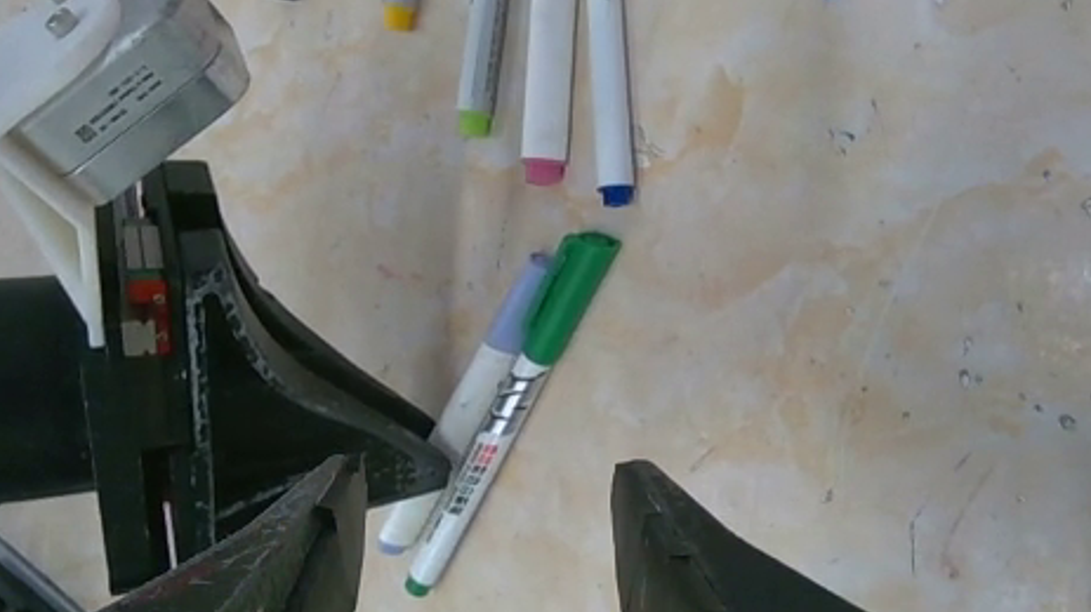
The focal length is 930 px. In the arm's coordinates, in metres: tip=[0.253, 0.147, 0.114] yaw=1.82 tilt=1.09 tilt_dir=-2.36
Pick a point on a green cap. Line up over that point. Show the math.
Green cap: pixel (580, 262)
Where the gripper would land: (793, 423)
Offset right in the image ~ -0.058 m
Offset up in the image ~ 0.041 m
Image right, in the arm's axes = (cos(yaw), sin(yaw)) = (cos(1.82), sin(1.82)) = (-0.247, 0.969)
Image up, in the arm's axes = (-sin(yaw), cos(yaw)) = (-0.969, -0.247)
Move = offset right * image right + offset up * image up = -0.058 * (-0.247, 0.969) + 0.041 * (-0.969, -0.247) = (-0.025, -0.066) m
Goal = tip + move = (0.253, 0.147) + (-0.025, -0.066) = (0.228, 0.081) m
Length of the move = sqrt((-0.025)**2 + (-0.066)**2) = 0.071 m
Lined up to begin with (within 0.02 m)? 0.071 >= 0.02, so no
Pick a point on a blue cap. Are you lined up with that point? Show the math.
Blue cap: pixel (507, 330)
Where the gripper would land: (793, 423)
Offset right in the image ~ -0.086 m
Offset up in the image ~ 0.023 m
Image right, in the arm's axes = (cos(yaw), sin(yaw)) = (cos(1.82), sin(1.82)) = (-0.247, 0.969)
Image up, in the arm's axes = (-sin(yaw), cos(yaw)) = (-0.969, -0.247)
Move = offset right * image right + offset up * image up = -0.086 * (-0.247, 0.969) + 0.023 * (-0.969, -0.247) = (-0.001, -0.089) m
Goal = tip + move = (0.253, 0.147) + (-0.001, -0.089) = (0.252, 0.058) m
Length of the move = sqrt((-0.001)**2 + (-0.089)**2) = 0.089 m
Lined up (within 0.02 m)? 0.089 >= 0.02, so no
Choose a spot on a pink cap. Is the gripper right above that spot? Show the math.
Pink cap: pixel (545, 173)
Where the gripper would land: (793, 423)
Offset right in the image ~ -0.072 m
Offset up in the image ~ 0.068 m
Image right, in the arm's axes = (cos(yaw), sin(yaw)) = (cos(1.82), sin(1.82)) = (-0.247, 0.969)
Image up, in the arm's axes = (-sin(yaw), cos(yaw)) = (-0.969, -0.247)
Move = offset right * image right + offset up * image up = -0.072 * (-0.247, 0.969) + 0.068 * (-0.969, -0.247) = (-0.048, -0.087) m
Goal = tip + move = (0.253, 0.147) + (-0.048, -0.087) = (0.205, 0.060) m
Length of the move = sqrt((-0.048)**2 + (-0.087)**2) = 0.099 m
Lined up (within 0.02 m)? 0.099 >= 0.02, so no
